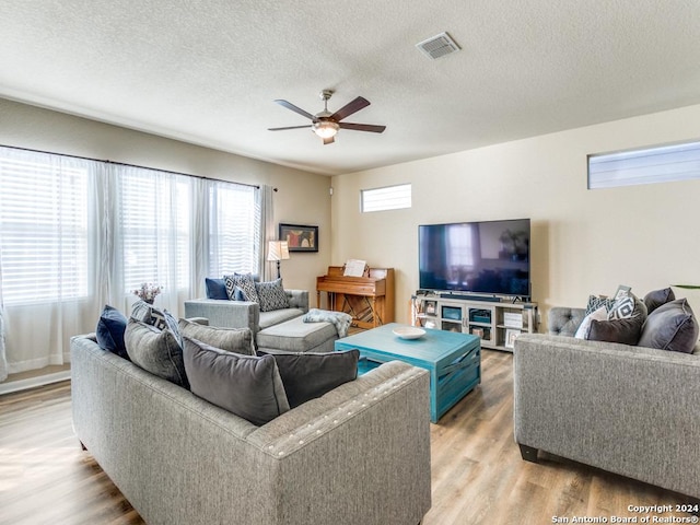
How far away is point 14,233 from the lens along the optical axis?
3.04 metres

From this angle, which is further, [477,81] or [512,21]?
[477,81]

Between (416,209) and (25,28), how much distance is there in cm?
424

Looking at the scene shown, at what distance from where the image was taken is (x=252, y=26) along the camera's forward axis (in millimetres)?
2092

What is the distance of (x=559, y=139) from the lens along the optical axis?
3.97 metres

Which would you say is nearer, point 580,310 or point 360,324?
point 580,310

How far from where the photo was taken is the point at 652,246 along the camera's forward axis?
3.48 metres

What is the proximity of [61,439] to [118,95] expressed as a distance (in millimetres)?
2657

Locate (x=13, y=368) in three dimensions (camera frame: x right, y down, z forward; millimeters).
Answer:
(-2913, 914, 3053)

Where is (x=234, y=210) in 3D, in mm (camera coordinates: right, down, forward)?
(-1551, -698, 4738)

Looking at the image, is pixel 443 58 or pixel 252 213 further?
pixel 252 213

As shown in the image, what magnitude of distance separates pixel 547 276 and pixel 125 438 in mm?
4174

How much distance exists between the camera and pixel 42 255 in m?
3.17

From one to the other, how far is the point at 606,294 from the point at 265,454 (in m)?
4.04

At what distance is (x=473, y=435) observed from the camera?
2.27 meters

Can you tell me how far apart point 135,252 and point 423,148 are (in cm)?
359

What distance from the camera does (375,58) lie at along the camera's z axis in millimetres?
2434

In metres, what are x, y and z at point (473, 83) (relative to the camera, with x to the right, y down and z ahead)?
(0.98, -1.42, 2.79)

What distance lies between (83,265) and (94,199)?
25.6 inches

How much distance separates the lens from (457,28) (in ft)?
6.95

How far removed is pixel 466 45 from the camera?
7.49ft

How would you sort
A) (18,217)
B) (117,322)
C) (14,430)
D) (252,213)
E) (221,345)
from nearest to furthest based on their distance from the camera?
(221,345) < (117,322) < (14,430) < (18,217) < (252,213)

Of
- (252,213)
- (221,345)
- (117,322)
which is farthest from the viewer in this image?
(252,213)
